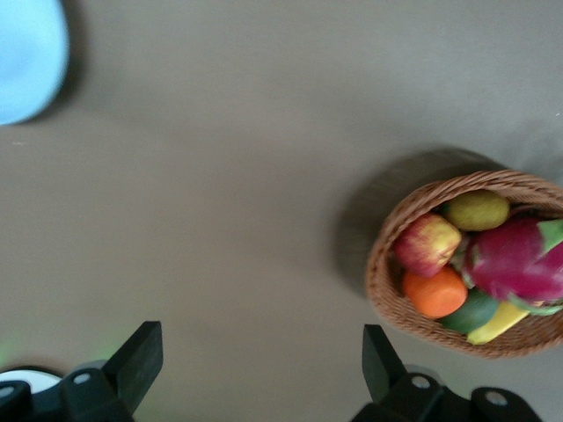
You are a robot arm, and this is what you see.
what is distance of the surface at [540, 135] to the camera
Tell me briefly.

Somewhere near 39.1 cm.

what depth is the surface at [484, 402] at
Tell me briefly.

Around 9.4 cm.

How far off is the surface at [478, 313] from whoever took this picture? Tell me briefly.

It's about 42.4 cm away.

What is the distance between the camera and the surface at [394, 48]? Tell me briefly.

Depth: 34.1 cm.

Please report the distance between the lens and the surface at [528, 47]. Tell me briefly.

It's roughly 34.5 cm from the lens.

